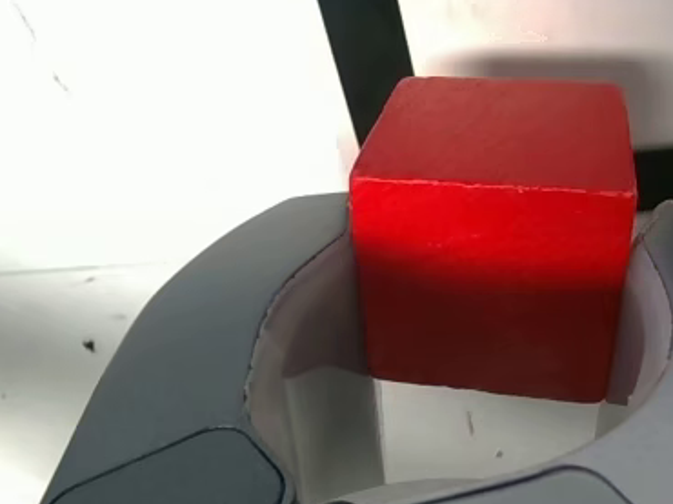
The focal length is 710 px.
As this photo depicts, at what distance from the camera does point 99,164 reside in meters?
0.206

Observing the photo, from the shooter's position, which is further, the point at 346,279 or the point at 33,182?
the point at 33,182

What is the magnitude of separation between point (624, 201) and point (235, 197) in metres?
0.128

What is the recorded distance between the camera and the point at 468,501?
0.060 m

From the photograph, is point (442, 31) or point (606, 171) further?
point (442, 31)

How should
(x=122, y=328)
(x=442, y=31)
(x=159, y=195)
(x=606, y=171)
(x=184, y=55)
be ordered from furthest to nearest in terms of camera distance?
(x=122, y=328) > (x=159, y=195) > (x=184, y=55) > (x=442, y=31) > (x=606, y=171)

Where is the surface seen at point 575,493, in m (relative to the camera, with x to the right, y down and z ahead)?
(0.020, 0.021, 0.059)

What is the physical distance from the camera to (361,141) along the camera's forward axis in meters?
0.179

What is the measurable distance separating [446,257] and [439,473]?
0.169 meters

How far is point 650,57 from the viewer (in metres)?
0.149

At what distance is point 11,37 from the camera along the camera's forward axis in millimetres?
188

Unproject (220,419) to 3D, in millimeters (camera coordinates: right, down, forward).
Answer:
(-12, 18, 76)

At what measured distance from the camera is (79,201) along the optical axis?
8.54 inches

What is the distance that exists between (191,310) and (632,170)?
0.062 meters

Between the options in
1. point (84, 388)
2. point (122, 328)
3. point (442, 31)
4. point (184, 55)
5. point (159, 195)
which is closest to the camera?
point (442, 31)

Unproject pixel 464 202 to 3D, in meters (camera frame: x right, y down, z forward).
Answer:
(0.018, -0.007, 0.098)

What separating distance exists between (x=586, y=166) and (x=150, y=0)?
0.389ft

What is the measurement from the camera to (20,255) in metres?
0.239

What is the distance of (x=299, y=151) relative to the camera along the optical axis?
7.32 inches

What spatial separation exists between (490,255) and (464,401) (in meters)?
0.136

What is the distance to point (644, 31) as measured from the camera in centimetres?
14.6

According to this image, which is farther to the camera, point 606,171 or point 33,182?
point 33,182

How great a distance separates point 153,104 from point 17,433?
0.190 metres
